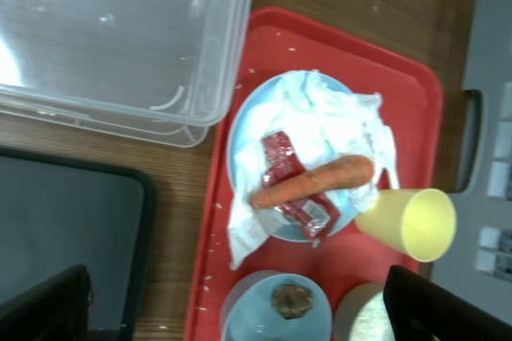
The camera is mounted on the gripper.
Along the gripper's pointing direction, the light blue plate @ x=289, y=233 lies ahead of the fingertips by 199mm.
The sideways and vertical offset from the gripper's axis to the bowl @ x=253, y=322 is 15mm to the right and 223mm down.
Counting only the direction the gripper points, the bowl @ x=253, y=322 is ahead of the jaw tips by 157mm.
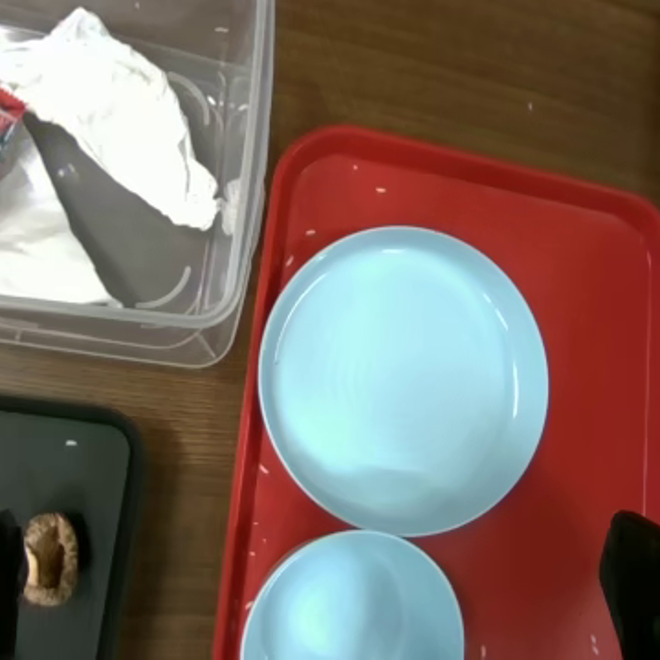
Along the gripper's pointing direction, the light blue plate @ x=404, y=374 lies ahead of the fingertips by 253mm.
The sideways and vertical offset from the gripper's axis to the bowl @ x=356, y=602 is 22mm to the right and 218mm down.
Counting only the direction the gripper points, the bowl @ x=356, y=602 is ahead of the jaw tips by 168mm.
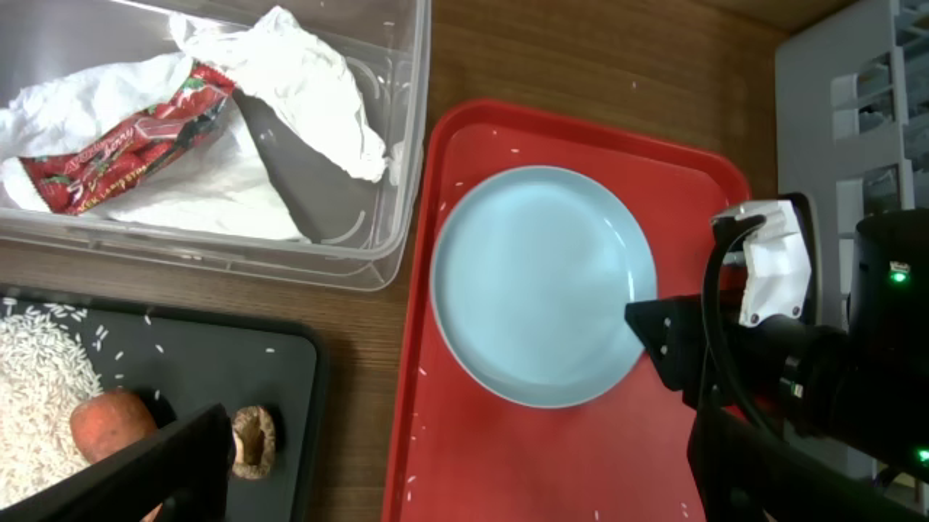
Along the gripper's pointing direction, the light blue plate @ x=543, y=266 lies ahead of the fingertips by 267mm.
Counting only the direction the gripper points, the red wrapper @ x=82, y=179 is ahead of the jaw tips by 198mm.
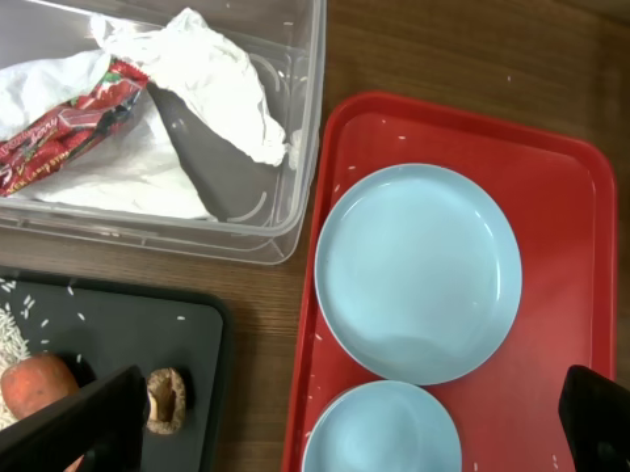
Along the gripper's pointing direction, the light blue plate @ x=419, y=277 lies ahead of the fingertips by 249mm.
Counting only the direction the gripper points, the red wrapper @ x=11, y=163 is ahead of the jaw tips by 199mm.
